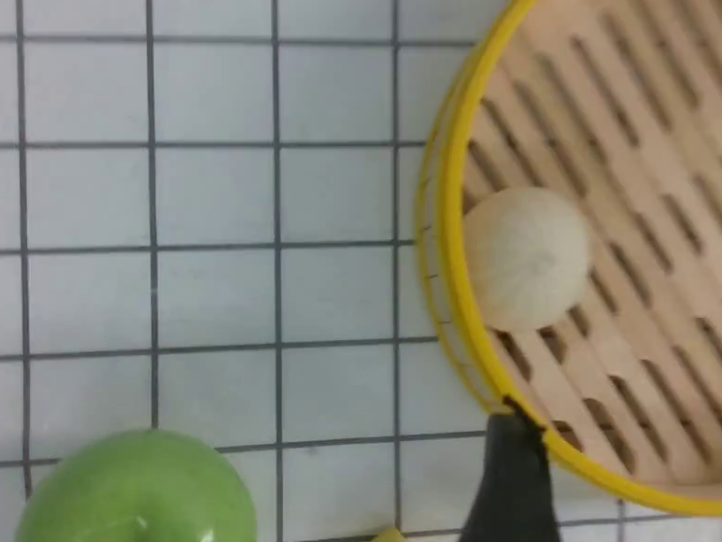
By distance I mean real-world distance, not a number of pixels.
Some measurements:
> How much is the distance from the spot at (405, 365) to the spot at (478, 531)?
Somewhere around 26.3 centimeters.
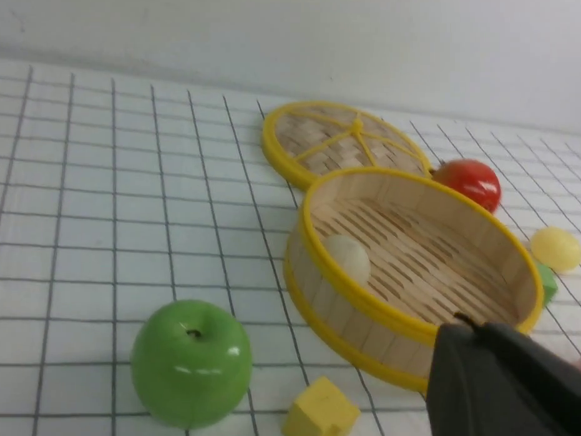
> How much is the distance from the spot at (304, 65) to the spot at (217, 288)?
Somewhere around 44.4 centimeters.
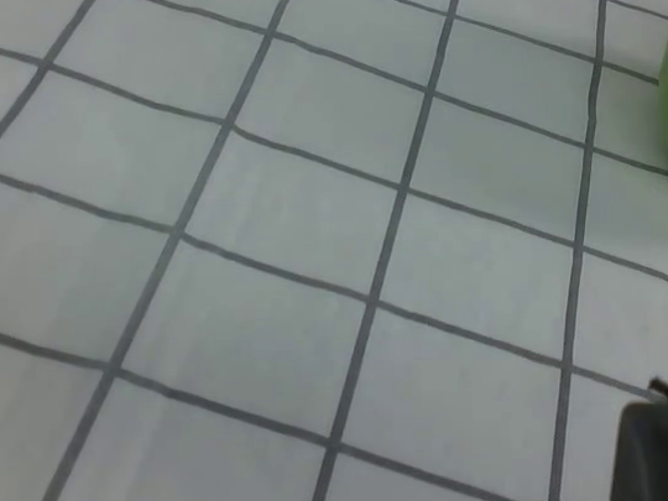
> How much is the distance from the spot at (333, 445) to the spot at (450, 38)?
Somewhere around 14.9 centimeters.
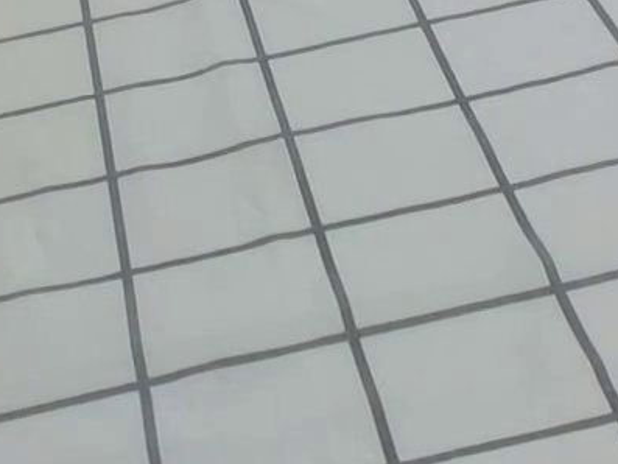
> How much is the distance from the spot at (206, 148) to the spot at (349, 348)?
Somewhere around 9.1 centimeters.
